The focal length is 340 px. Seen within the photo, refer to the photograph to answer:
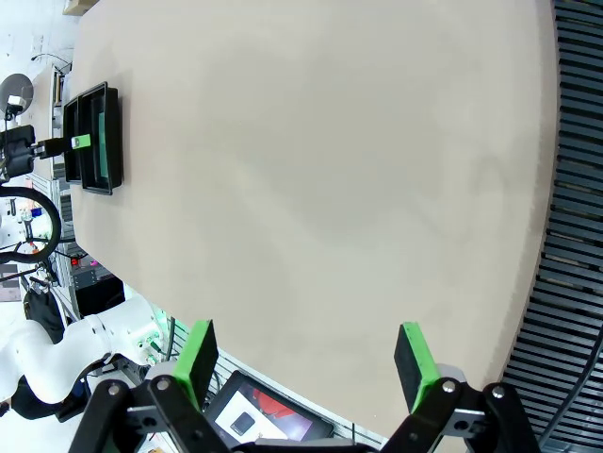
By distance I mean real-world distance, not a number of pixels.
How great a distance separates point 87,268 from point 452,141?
6.682 feet

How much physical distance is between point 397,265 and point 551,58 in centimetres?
20.4

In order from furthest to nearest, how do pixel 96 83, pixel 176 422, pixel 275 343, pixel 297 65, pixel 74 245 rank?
pixel 74 245, pixel 96 83, pixel 275 343, pixel 297 65, pixel 176 422

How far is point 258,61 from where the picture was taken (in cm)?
30.7

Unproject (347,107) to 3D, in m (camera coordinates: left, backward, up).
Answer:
(-0.038, -0.265, 0.107)

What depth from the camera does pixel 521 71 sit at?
7.02 inches

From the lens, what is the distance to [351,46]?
0.816 ft

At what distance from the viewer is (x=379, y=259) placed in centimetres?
27.8

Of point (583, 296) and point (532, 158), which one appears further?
point (532, 158)

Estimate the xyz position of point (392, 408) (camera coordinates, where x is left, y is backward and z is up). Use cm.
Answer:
(-9.1, -29.8, -17.2)

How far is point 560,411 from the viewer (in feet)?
0.568

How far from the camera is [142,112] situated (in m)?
0.447

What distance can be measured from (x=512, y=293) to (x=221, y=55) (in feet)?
1.204

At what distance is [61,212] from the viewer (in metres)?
1.473

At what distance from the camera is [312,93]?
0.281m

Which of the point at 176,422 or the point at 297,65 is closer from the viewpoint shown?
the point at 176,422

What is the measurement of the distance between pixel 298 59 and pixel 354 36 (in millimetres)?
60

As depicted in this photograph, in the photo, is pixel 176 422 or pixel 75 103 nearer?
pixel 176 422

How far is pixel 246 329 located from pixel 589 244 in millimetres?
366

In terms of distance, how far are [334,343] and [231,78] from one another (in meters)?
0.297

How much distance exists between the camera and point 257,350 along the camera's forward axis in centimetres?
39.7

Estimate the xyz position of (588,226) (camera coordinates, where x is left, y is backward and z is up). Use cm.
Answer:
(-18.1, -15.7, 0.6)

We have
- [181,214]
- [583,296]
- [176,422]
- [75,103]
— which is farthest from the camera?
[75,103]
